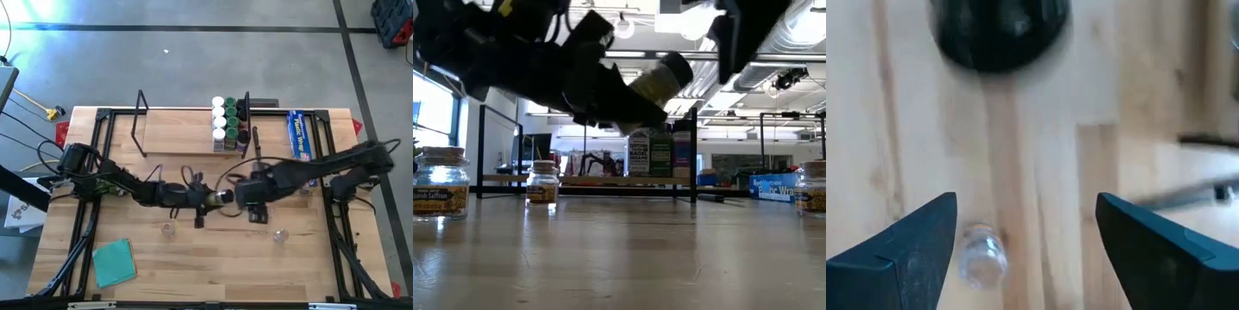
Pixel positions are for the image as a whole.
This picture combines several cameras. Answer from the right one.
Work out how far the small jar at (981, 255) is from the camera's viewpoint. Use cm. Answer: 22.2
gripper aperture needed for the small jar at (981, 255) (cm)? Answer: 3.9
